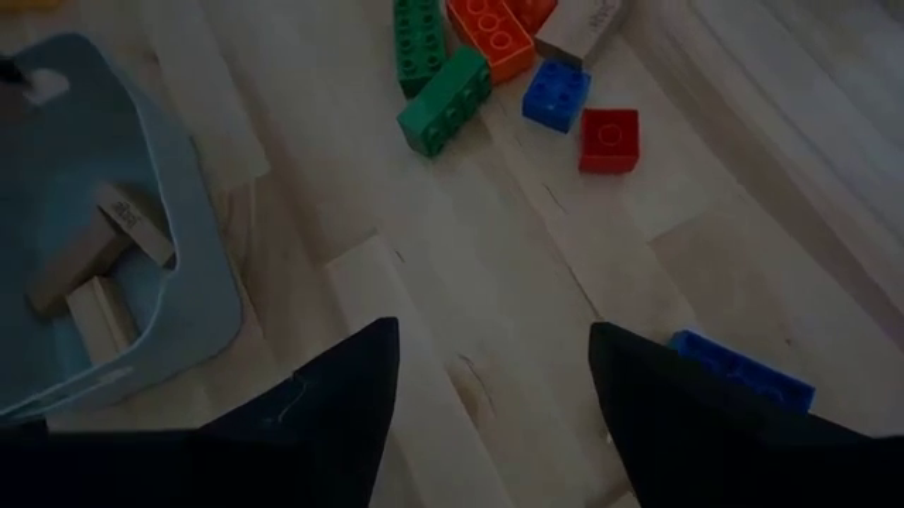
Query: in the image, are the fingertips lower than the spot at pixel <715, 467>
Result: no
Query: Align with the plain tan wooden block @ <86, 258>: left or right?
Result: left
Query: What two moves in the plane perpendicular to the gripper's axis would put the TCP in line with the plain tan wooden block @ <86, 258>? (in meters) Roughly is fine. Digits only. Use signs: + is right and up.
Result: -0.24, -0.04
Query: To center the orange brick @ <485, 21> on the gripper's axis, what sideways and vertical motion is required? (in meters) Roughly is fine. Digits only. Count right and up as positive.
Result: 0.01, 0.09
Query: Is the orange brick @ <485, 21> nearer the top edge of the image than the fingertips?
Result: yes
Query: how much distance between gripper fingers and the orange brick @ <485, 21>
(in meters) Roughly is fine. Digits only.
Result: 0.25
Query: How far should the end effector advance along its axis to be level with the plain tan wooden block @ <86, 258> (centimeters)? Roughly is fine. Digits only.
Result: 16
